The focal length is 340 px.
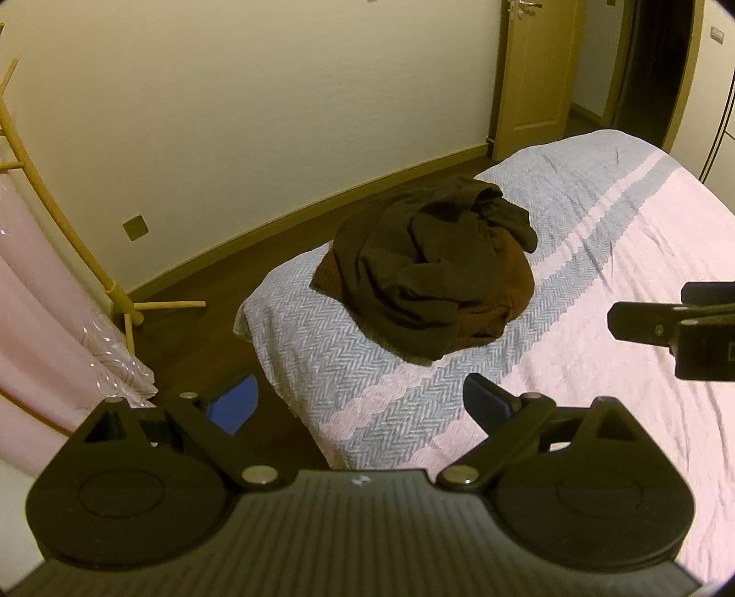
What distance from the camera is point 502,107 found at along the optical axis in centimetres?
141.7

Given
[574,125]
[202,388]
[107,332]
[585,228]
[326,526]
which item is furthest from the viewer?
[574,125]

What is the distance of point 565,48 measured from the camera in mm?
1273

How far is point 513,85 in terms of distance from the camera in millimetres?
1327

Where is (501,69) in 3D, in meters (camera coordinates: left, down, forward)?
(-0.673, -1.158, 1.294)

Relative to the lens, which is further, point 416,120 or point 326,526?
point 416,120

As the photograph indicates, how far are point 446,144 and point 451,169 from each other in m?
0.13

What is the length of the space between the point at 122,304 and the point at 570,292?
46.00 inches

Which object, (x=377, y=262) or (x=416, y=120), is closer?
(x=377, y=262)

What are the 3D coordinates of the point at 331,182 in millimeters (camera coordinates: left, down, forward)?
(140, -495, 1340)

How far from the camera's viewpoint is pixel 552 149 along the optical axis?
732mm

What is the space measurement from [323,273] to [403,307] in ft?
0.43

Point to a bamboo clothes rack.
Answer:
(60, 216)

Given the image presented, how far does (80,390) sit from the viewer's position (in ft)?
1.53

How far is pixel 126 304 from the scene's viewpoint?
891 millimetres

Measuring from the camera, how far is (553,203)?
0.60m

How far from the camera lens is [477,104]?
4.648 ft

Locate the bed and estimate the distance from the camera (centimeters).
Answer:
[597,349], 40.2 centimeters

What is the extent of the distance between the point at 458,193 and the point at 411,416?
305mm
